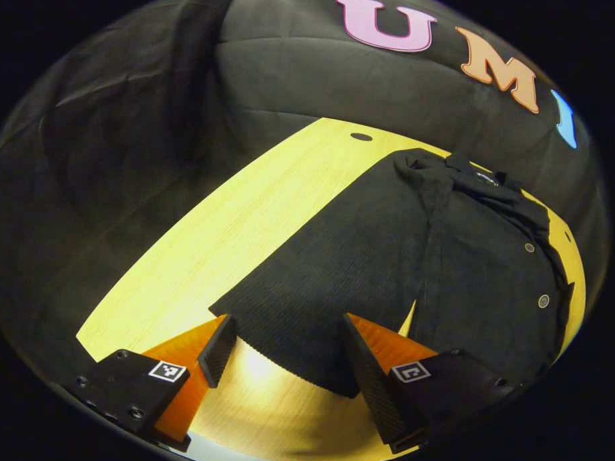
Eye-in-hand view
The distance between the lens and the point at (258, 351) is 116 millimetres.
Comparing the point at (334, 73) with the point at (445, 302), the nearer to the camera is the point at (445, 302).
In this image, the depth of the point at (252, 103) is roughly 569 millimetres.
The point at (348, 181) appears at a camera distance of 274 millimetres.
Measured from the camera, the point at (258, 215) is 211 millimetres away.
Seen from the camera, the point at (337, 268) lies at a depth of 171 millimetres.
